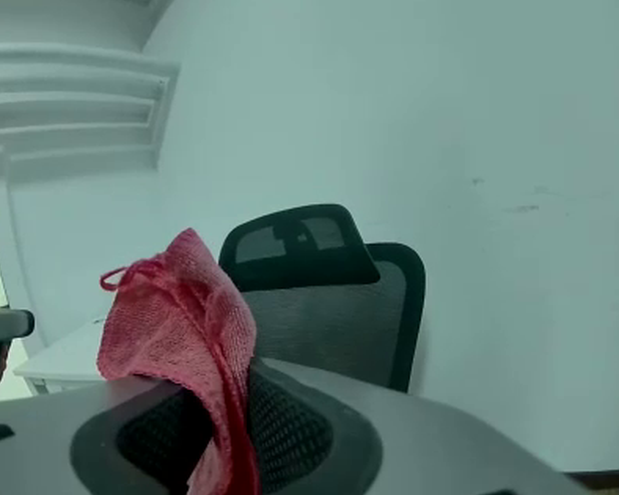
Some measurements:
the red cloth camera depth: 9 centimetres
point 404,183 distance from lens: 65 centimetres
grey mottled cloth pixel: not in frame
